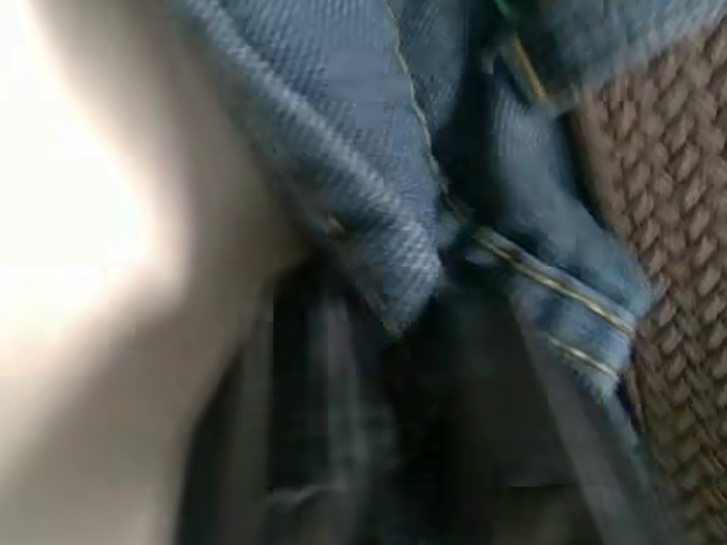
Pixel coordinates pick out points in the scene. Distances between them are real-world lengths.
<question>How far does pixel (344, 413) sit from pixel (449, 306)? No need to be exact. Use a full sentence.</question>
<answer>The Euclidean distance from pixel (449, 306) to pixel (344, 413) measures 2cm.</answer>
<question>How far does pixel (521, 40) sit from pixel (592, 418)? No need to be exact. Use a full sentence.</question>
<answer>The Euclidean distance from pixel (592, 418) to pixel (521, 40) measures 6cm.</answer>
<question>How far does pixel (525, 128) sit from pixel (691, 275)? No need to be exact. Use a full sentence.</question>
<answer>The Euclidean distance from pixel (691, 275) to pixel (525, 128) measures 4cm.</answer>
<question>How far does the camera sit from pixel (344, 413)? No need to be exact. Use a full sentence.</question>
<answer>In camera coordinates, pixel (344, 413) has a depth of 7cm.</answer>
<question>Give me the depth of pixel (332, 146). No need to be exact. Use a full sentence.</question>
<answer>Pixel (332, 146) has a depth from the camera of 8cm.</answer>
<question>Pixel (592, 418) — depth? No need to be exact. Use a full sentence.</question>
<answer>The distance from the camera to pixel (592, 418) comes out to 7cm.</answer>
